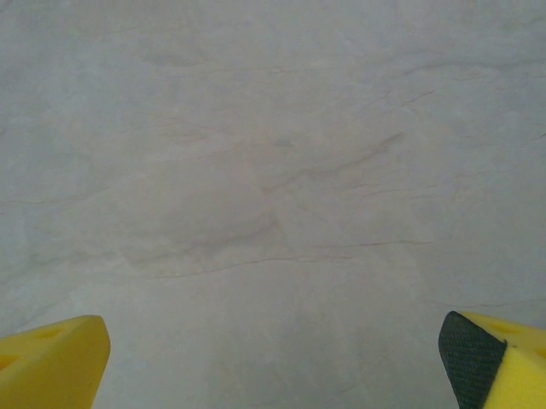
**Question:** How much distance separates the camera from the surface at (x=485, y=292)?
**Answer:** 172 millimeters

**Question:** Need depth of the surface at (x=181, y=277) from the camera.
**Answer:** 192 millimeters

**Question:** camera to the surface at (x=507, y=270) distance pls
**Answer:** 175 millimeters

**Question:** At what distance from the camera does the surface at (x=43, y=384) appear?
**Answer:** 68 millimeters

